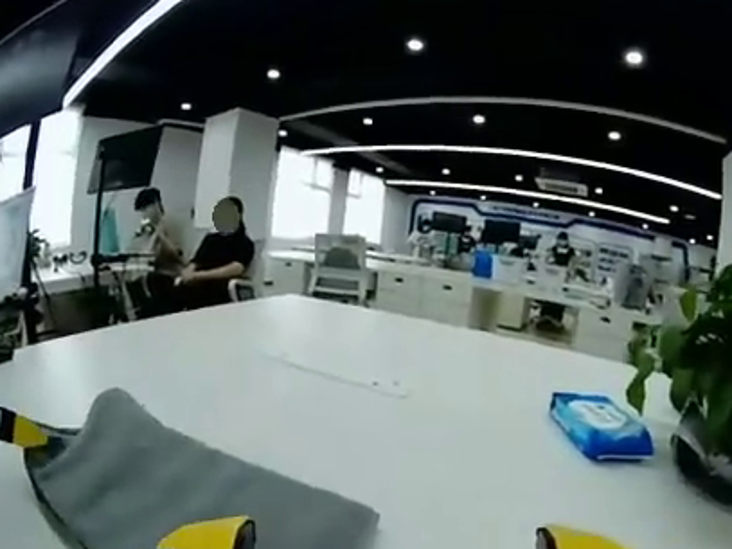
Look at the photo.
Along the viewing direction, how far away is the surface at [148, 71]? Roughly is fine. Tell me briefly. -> 286 cm.
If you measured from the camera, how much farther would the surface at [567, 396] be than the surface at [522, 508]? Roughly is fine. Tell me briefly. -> It's 23 cm deeper.
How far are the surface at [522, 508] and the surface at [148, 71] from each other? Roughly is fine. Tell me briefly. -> Close to 411 cm.
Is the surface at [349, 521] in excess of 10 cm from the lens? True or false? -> True.
